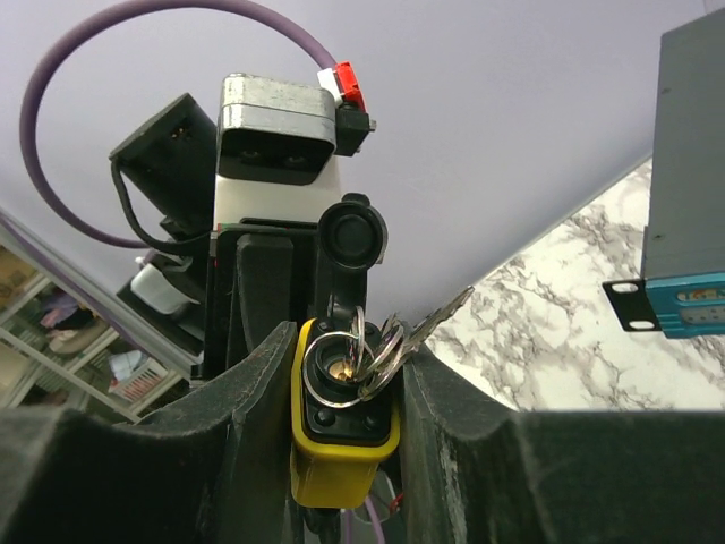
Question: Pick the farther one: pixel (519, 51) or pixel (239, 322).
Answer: Pixel (519, 51) is deeper.

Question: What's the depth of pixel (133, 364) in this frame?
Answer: Somewhere near 2159 mm.

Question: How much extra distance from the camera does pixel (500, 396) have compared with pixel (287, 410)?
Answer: Just about 480 mm.

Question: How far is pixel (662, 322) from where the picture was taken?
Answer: Depth: 228 mm.

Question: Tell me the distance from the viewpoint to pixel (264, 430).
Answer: It's 92 mm away.

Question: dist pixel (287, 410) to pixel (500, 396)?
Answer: About 537 mm apart.

